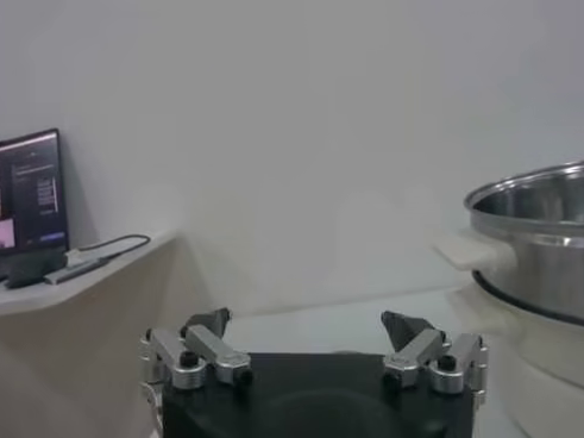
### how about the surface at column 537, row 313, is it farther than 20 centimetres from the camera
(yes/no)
yes

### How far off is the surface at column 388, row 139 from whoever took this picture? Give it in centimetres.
~70.4 centimetres

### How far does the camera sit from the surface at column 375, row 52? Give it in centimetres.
~68.8 centimetres

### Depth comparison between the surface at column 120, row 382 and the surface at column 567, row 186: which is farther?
the surface at column 120, row 382

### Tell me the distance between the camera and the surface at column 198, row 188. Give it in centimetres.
~77.5 centimetres

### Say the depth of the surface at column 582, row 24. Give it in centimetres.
~63.2 centimetres

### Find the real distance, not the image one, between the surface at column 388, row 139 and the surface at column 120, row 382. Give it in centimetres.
~77.4 centimetres

